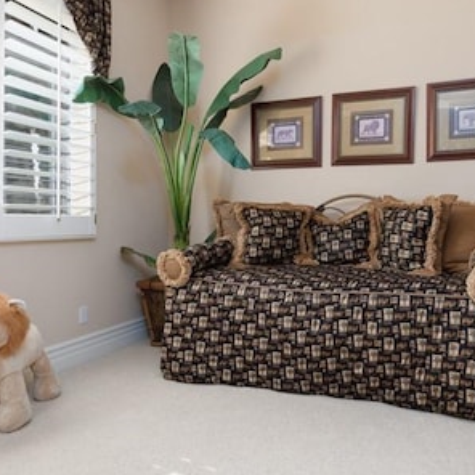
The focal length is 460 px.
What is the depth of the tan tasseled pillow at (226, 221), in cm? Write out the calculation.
Opposite edges: (226, 199), (226, 237)
Actual span ~ 24.9 cm
Span in the image = 237 - 199 = 38 px
Distance from the camera = focal length * actual span / span in the image = 460 * 24.9 / 38 = 301.4 cm
